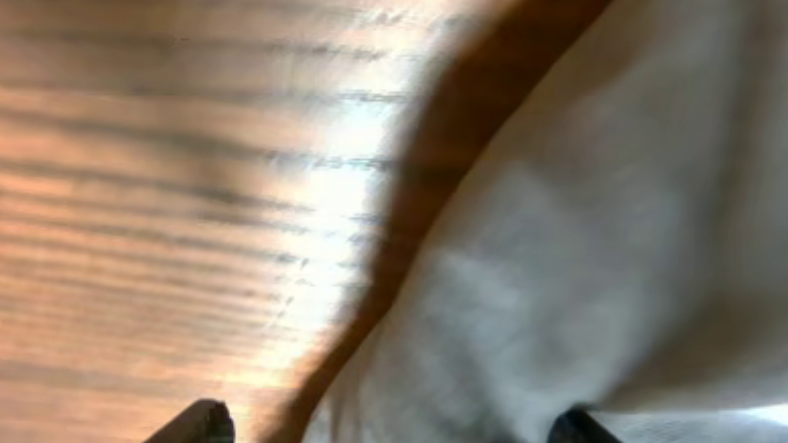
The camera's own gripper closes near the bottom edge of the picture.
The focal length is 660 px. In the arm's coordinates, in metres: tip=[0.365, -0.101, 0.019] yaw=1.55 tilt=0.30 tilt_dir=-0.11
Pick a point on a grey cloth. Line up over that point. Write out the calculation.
Grey cloth: pixel (738, 234)
Where the gripper would land: (391, 352)
Offset right in the picture ≈ 0.044 m
Offset up in the picture ≈ 0.029 m
Picture right, in the arm's axes = (cos(yaw), sin(yaw)) = (cos(1.55), sin(1.55)) = (0.021, 1.000)
Picture up, in the arm's axes = (-sin(yaw), cos(yaw)) = (-1.000, 0.021)
Move = offset right × picture right + offset up × picture up = 0.044 × (0.021, 1.000) + 0.029 × (-1.000, 0.021) = (-0.028, 0.045) m
New position = tip + move = (0.365, -0.101) + (-0.028, 0.045) = (0.337, -0.056) m
Length of the move = √((-0.028)² + 0.045²) = 0.053 m
Already lined up (within 0.02 m)? 0.053 ≥ 0.02, so no
